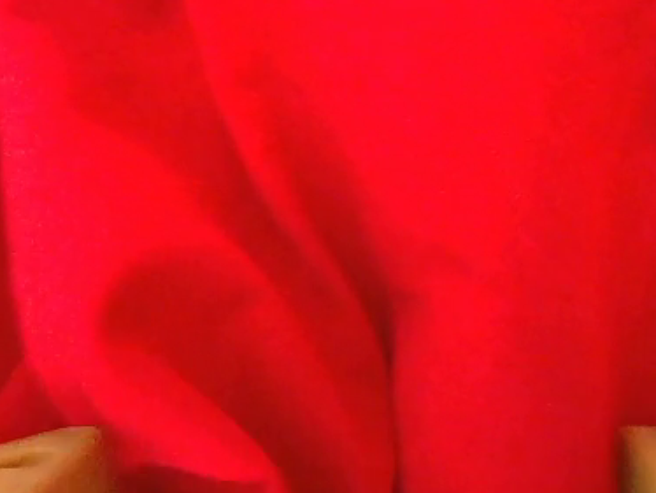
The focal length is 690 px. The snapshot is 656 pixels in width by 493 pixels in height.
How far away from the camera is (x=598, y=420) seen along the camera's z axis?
0.281 ft

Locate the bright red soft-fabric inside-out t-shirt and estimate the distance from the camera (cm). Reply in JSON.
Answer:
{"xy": [502, 128], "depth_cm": 8.5}

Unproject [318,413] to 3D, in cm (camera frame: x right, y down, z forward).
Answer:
(-0.1, 2.1, 9.0)

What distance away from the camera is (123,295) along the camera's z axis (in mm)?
90

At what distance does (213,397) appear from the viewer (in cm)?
9.2

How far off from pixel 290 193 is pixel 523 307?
0.111 ft

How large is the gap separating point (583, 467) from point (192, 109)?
0.072 m

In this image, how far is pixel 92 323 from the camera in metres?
0.088

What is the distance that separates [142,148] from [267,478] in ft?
0.159

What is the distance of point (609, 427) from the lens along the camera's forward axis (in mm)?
86

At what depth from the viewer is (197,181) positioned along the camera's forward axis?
9.8cm

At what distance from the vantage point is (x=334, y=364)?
0.303 ft

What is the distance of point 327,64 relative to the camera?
9.0cm

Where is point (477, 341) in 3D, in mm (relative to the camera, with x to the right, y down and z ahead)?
(18, 11, 83)
